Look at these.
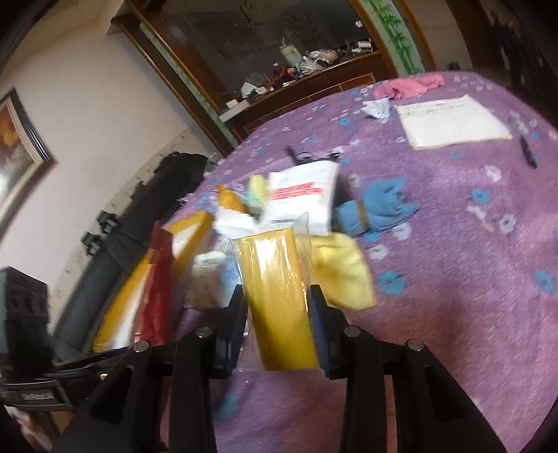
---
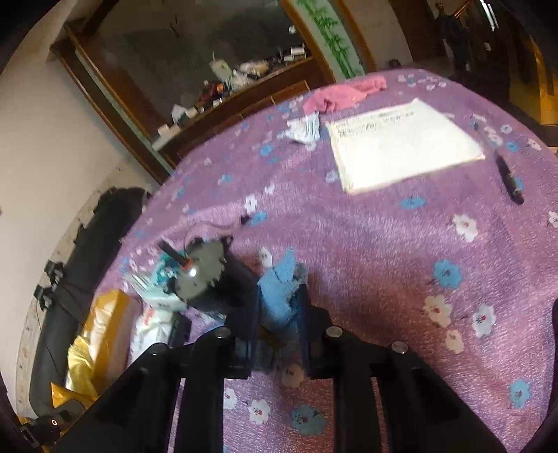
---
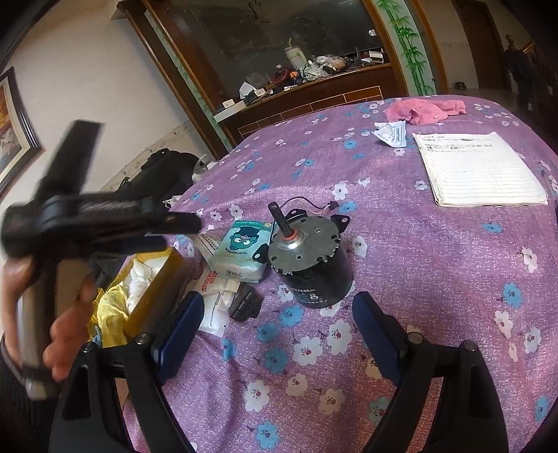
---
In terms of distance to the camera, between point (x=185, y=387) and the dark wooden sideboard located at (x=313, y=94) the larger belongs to the dark wooden sideboard located at (x=313, y=94).
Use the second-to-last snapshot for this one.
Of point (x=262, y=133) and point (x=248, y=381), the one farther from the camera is point (x=262, y=133).
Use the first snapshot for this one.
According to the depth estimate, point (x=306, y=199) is 18 cm from the camera.
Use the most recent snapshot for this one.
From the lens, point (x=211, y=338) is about 19 cm away.
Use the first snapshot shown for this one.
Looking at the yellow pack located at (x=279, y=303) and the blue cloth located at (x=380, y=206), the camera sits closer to the yellow pack.
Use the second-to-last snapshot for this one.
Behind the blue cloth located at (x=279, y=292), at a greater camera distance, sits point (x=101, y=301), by 17 cm.
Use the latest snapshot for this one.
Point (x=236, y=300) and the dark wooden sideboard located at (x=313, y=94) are 117 cm apart.
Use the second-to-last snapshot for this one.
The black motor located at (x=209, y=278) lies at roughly 15 cm from the camera.
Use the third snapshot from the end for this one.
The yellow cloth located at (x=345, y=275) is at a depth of 16 cm.
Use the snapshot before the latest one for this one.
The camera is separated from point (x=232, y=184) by 35 cm.
